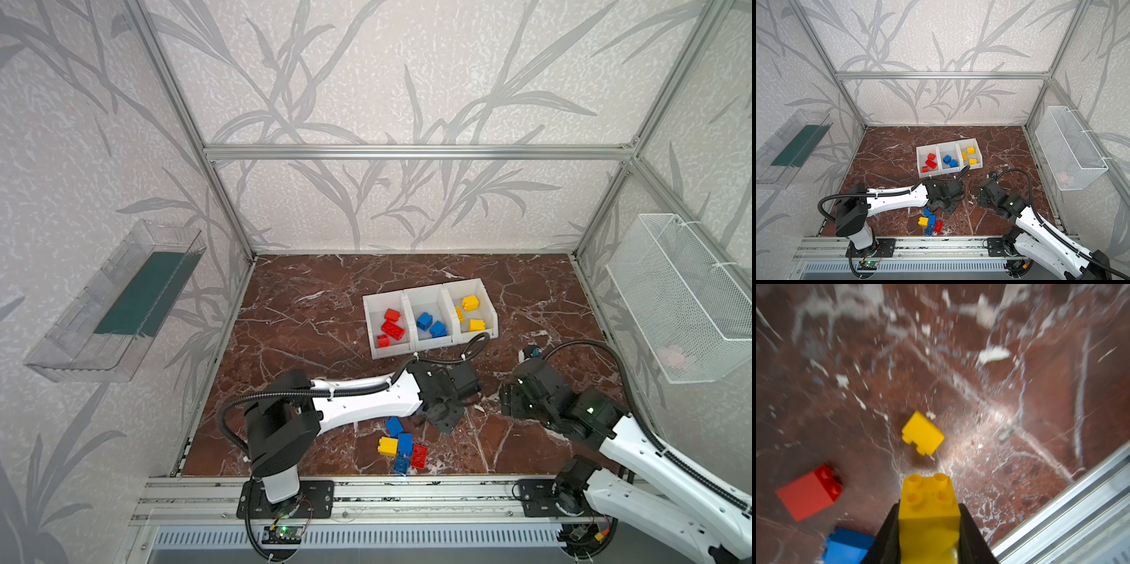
Where along the depth axis is the spot at (1068, 408), counting from the camera?
Maybe 16.1 cm.

Where along the depth axis is the blue brick at (847, 546), counting from the camera?
Maybe 14.0 cm.

Where along the depth axis is the spot at (928, 481), counting from the camera?
Maybe 10.0 cm.

Where along the depth axis is the gripped yellow brick at (929, 501), counting from the camera?
Maybe 8.6 cm.

Where along the depth axis is the spot at (938, 416), counting from the camera?
Maybe 14.6 cm.

